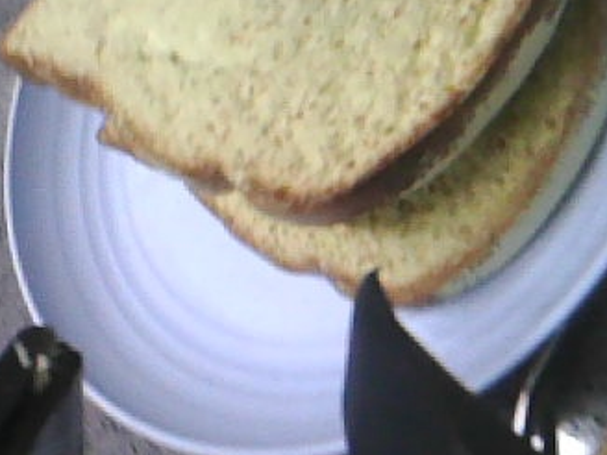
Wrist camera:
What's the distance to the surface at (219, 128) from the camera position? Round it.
21 cm
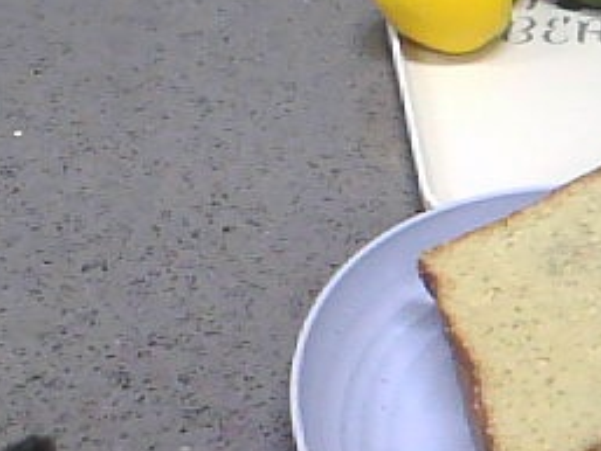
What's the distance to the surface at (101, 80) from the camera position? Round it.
55 cm
